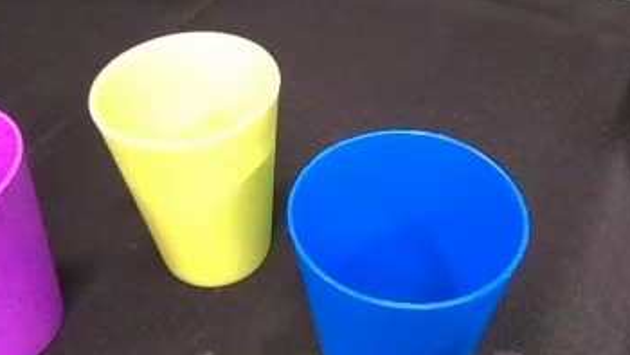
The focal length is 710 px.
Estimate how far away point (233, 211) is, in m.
0.246
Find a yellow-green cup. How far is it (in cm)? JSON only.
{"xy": [184, 107], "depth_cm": 27.3}
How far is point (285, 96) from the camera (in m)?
0.366
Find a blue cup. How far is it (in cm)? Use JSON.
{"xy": [409, 227], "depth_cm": 23.3}
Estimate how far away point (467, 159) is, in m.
0.206
